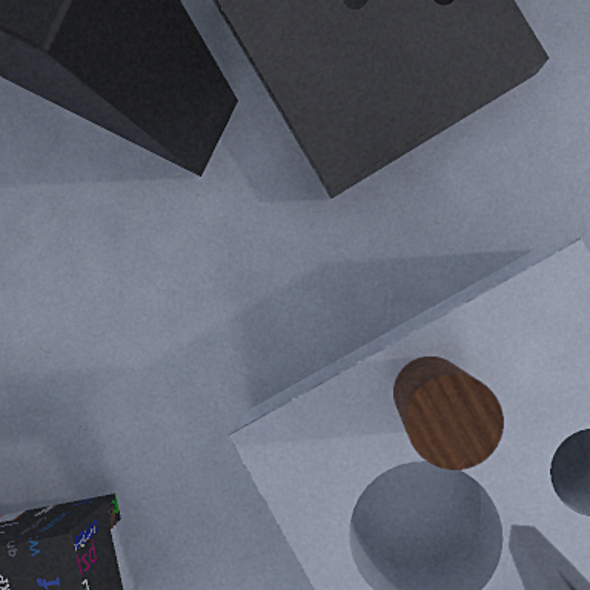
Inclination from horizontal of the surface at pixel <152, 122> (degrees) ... 90°
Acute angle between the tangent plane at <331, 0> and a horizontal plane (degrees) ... 0°
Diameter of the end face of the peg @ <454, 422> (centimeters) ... 2.2 cm
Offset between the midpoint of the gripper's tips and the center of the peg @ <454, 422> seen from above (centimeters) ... 4.2 cm
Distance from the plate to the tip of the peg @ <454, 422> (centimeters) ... 4.3 cm
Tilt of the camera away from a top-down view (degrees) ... 5°
